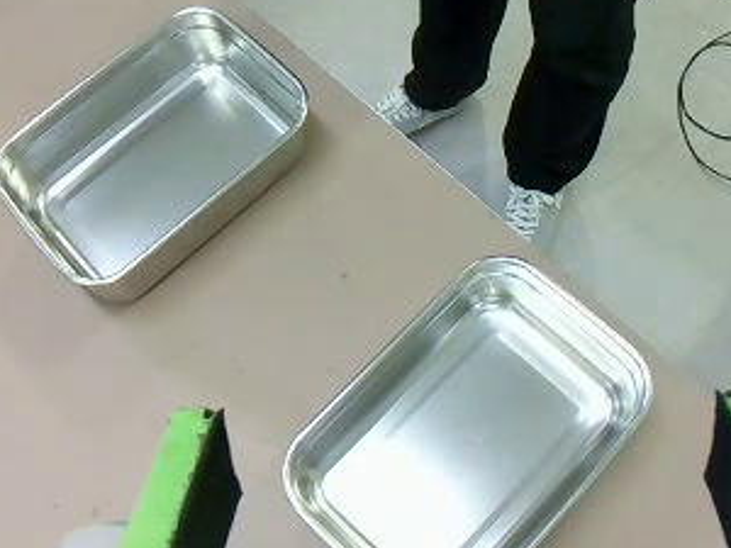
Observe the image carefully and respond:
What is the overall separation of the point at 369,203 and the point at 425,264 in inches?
2.16

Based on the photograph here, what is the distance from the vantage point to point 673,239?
4.947 feet

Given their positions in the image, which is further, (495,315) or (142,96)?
(142,96)

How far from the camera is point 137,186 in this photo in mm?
569

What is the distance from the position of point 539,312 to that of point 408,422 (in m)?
0.099

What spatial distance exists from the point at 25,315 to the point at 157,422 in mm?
115

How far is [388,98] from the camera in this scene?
63.05 inches

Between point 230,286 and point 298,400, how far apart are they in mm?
85

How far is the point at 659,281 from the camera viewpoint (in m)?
1.479

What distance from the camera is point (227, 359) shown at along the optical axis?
526 mm

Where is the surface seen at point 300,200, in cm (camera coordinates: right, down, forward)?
(-4.2, -4.6, 56.2)

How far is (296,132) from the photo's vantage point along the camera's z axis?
52.7 centimetres

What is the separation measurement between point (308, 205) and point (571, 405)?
206 millimetres

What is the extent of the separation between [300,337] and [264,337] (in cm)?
2.2

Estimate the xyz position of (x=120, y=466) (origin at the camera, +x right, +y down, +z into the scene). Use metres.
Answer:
(-0.145, 0.116, 0.502)

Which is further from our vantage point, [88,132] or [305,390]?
[88,132]

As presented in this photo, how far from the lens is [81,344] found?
1.742 ft

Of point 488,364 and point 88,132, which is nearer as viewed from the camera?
point 488,364

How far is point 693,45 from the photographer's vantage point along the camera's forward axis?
5.455ft

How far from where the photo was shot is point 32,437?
50.9cm

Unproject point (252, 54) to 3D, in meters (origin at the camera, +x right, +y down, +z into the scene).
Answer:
(-0.075, -0.141, 0.557)
